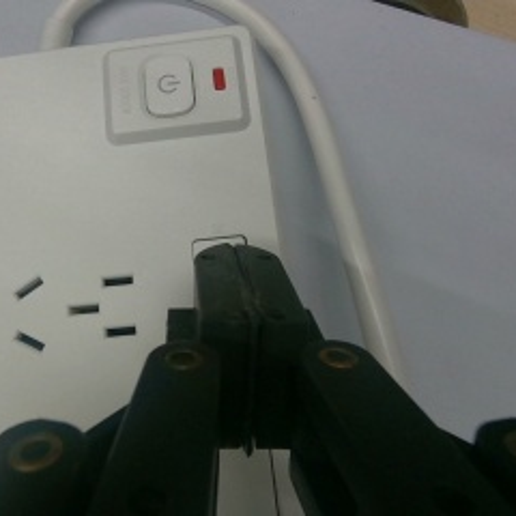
**Suppose the image is mirrored top-to-bottom; is the power button at <166, 69> then positioned higher in it than the power strip? Answer in JSON.**
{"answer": "no"}

**Tapping the power button at <166, 69> on its left edge sends it which way, toward the centre or away from the centre of the image? Answer in JSON.**
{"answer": "toward the centre"}

**If you kept only the pixel columns with index below width / 2, would the power strip still be visible? Answer in JSON.**
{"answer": "yes"}

**Scanning upward from the bottom edge of the image, which of the power button at <166, 69> or the power strip do you hit last? Answer in JSON.**
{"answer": "the power button"}

